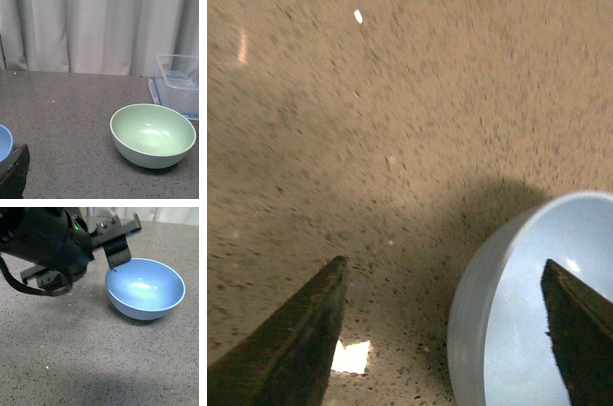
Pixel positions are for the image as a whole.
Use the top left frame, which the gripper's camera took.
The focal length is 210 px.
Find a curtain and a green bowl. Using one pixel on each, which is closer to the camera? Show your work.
Curtain: pixel (99, 22), depth ~ 58.5 cm
Green bowl: pixel (153, 134), depth ~ 39.6 cm
Comparison: 39.6 < 58.5
Closer to the camera: green bowl
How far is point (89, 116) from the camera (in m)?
0.47
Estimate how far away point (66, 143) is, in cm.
39.1
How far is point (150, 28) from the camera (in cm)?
59.2
